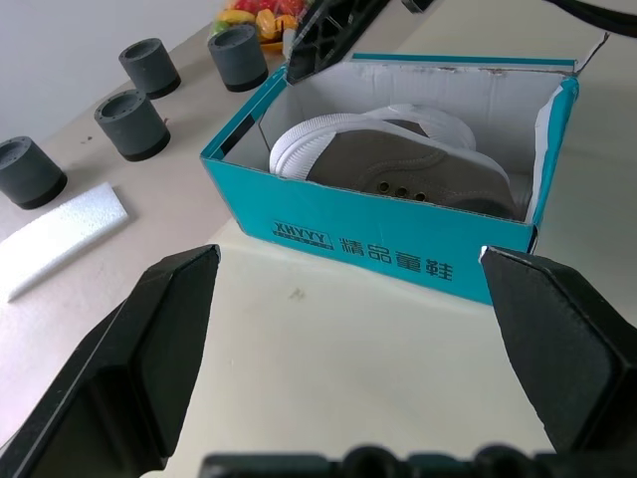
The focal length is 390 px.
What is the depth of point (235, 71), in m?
0.507
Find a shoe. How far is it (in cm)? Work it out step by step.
Location: (363, 153)
Endpoints: (281, 137), (508, 179)
Span in pixels = √((508 − 281)² + (179 − 137)²) = 231 px
Physical span ≈ 15.3 cm
Depth = focal length × physical span ÷ span in pixels = 390 × 15.3 ÷ 231 = 25.8 cm
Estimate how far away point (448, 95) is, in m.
0.305
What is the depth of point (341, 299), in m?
0.291
